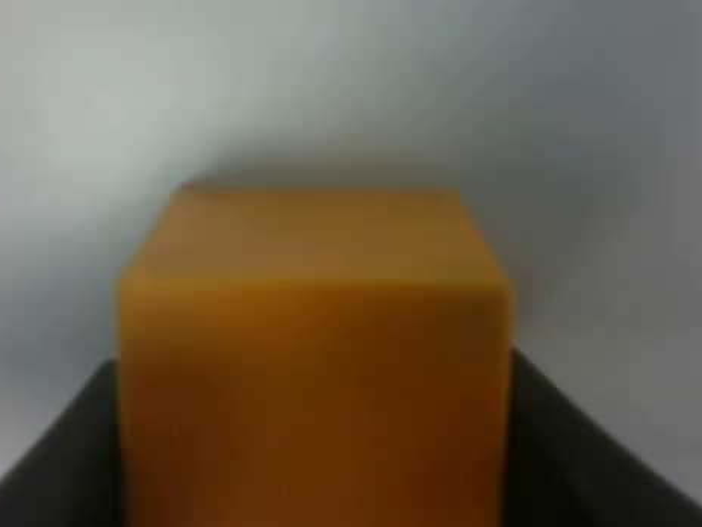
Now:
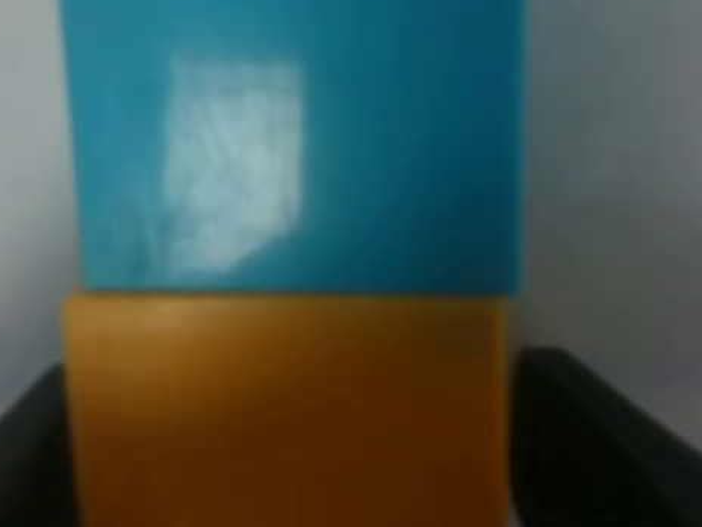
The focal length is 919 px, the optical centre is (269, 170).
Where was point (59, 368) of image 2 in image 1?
on the gripper
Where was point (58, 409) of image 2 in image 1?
on the gripper
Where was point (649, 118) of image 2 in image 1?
out of view
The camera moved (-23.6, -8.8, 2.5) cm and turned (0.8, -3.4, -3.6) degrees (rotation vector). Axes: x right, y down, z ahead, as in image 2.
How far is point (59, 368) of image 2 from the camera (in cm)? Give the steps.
Match in image 1: it moves with the camera, so can't triangulate
Depth ≈ 11.4 cm
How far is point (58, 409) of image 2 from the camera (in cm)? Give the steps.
Match in image 1: it moves with the camera, so can't triangulate
Depth ≈ 10.2 cm
